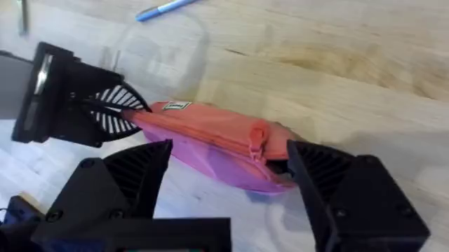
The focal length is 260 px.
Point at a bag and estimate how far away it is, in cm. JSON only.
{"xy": [226, 142], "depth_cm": 25.9}
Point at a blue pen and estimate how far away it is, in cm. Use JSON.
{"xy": [155, 11], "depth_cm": 41.6}
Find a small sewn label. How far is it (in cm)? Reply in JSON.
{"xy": [173, 105], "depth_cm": 32.4}
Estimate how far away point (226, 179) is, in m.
0.30
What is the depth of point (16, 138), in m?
0.25
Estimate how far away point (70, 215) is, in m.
0.11
